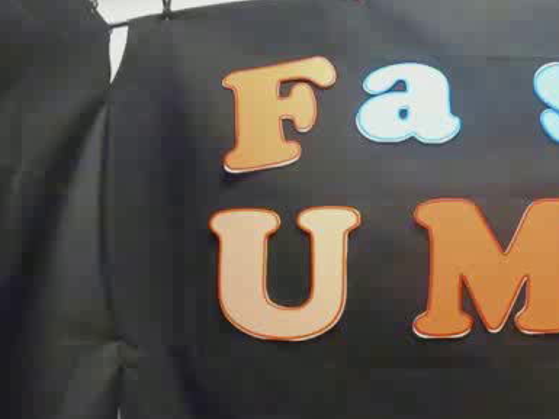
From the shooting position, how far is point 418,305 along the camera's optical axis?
94.1 cm

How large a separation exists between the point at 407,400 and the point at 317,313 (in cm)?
29.6

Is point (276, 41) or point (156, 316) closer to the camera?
point (156, 316)

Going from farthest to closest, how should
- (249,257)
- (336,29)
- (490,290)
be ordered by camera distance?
1. (336,29)
2. (249,257)
3. (490,290)

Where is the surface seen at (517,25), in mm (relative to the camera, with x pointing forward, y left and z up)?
(1101, -661, 607)

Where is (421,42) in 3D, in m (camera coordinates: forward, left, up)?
(1.159, -0.381, 0.526)

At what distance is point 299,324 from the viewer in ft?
3.286

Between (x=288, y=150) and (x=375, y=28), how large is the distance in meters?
0.491

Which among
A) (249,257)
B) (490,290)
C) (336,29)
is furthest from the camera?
(336,29)

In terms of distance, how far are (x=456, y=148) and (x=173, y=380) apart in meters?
0.941

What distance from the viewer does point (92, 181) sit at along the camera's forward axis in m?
1.166

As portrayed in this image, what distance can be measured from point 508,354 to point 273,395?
1.734 feet

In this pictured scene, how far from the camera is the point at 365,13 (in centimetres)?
124.4

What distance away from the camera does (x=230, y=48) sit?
1.319 meters

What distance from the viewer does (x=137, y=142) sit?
49.61 inches

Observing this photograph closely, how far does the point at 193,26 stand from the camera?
1.393m

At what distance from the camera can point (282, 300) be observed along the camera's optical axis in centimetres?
102.9

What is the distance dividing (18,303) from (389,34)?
120.6 centimetres

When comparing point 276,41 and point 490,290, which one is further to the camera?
point 276,41

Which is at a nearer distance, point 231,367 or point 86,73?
point 231,367

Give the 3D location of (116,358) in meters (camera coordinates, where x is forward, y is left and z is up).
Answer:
(1.045, 0.408, -0.412)

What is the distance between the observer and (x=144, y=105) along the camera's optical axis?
51.52 inches

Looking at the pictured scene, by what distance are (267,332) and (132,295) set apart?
0.364 meters
